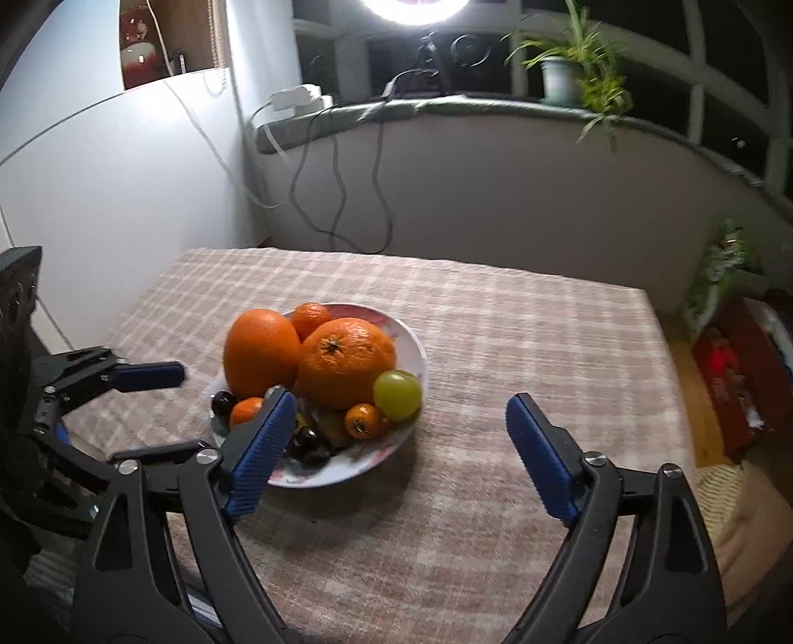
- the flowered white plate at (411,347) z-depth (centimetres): 24.3
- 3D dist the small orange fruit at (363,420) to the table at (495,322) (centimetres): 17.8
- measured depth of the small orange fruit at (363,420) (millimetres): 181
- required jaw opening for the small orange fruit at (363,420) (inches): 1.0
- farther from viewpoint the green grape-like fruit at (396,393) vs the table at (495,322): table
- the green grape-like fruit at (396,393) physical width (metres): 0.031
